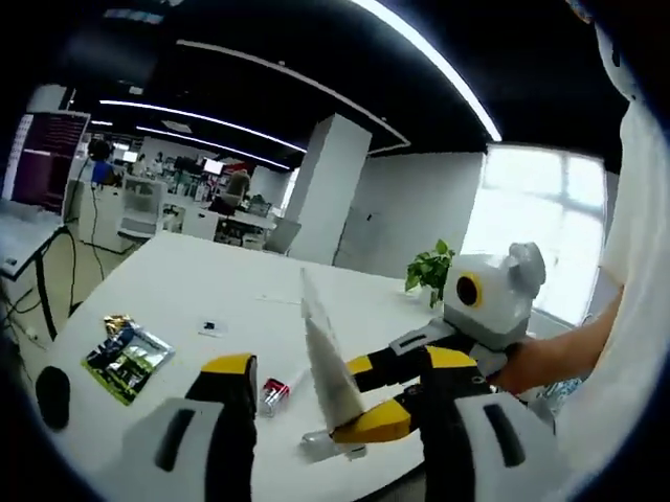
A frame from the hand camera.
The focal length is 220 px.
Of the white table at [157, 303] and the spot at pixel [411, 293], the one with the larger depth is the spot at pixel [411, 293].
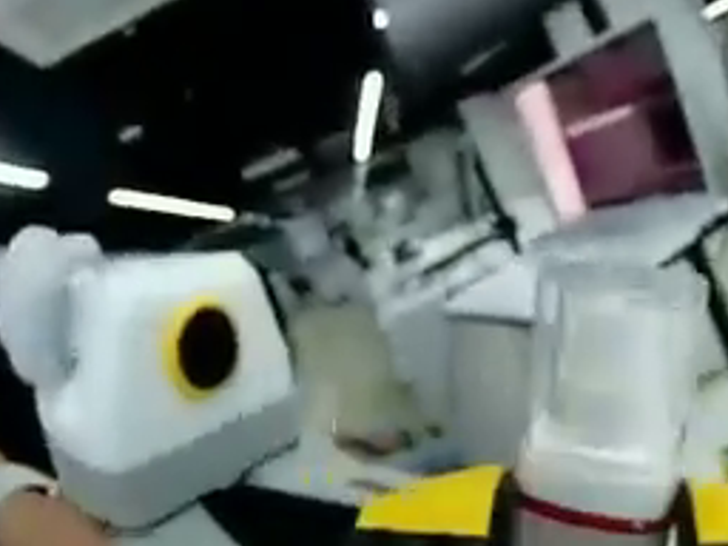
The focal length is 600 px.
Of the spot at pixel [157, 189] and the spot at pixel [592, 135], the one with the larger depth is the spot at pixel [157, 189].
